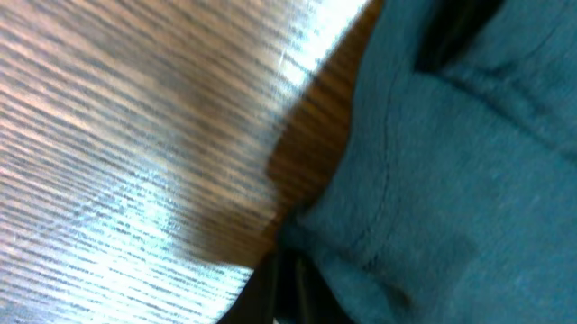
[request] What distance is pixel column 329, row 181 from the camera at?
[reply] 94 mm
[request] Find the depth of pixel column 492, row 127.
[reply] 87 mm
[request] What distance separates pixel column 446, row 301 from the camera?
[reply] 104 mm
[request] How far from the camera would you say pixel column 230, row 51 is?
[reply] 79 mm
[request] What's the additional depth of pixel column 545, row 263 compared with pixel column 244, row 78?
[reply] 28 mm
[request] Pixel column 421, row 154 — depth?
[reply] 90 mm
